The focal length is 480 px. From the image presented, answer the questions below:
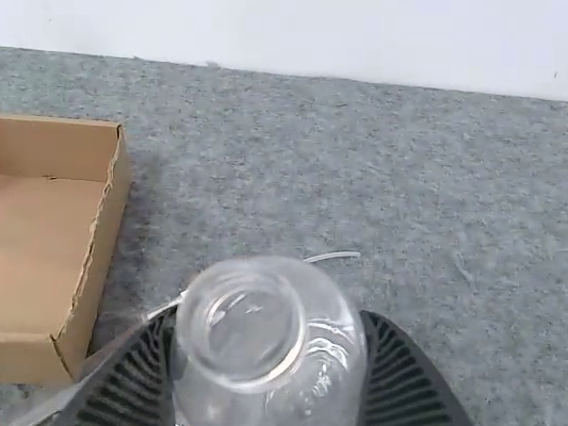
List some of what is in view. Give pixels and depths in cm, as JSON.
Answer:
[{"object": "upright bottle", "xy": [258, 338], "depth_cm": 10.9}]

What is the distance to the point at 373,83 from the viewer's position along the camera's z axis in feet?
1.378

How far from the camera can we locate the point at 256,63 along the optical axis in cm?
41.7

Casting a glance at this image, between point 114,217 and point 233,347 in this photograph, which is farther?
point 114,217

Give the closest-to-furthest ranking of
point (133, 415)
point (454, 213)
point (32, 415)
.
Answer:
point (133, 415) < point (32, 415) < point (454, 213)

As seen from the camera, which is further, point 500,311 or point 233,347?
point 500,311

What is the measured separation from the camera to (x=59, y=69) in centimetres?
40.0

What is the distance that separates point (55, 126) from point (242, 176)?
123 mm

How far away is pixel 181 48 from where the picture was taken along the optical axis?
41.2 cm

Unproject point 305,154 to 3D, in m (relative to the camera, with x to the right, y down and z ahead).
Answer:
(0.016, -0.043, 0.358)

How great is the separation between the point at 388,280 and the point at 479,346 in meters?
0.062

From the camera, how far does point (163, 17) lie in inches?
15.54

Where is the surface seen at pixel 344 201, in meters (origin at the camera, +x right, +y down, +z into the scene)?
(0.042, -0.008, 0.333)

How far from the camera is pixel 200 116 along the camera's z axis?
0.376 metres

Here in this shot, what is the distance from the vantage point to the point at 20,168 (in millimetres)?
320

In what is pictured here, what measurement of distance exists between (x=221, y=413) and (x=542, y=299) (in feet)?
0.850

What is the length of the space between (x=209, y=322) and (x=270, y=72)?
0.344 metres

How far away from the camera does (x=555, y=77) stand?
419 mm
